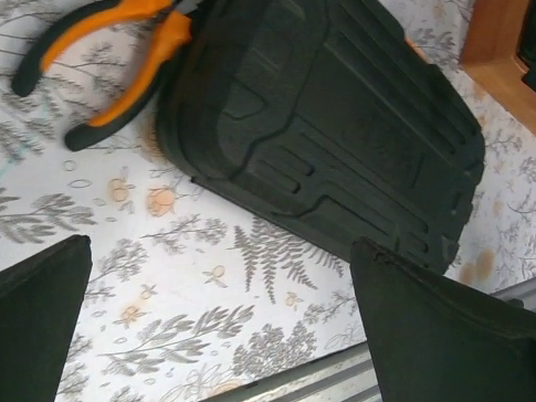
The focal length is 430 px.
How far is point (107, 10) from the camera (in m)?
0.209
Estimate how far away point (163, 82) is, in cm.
23.4
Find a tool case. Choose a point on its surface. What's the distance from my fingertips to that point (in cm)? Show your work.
Where the fingertips would meet: pixel (218, 246), depth ≈ 14.9 cm
Tool case: pixel (301, 109), depth ≈ 22.2 cm
Forward = object depth - fingertip depth = 22.2 - 14.9 = 7.3 cm
Right of the fingertips ≈ 4.1 cm
Down from the fingertips ≈ -6.1 cm
Distance = sqrt(forward^2 + right^2 + down^2) = sqrt(7.3^2 + 4.1^2 + (-6.1)^2) = 10.4 cm
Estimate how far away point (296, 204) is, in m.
0.228
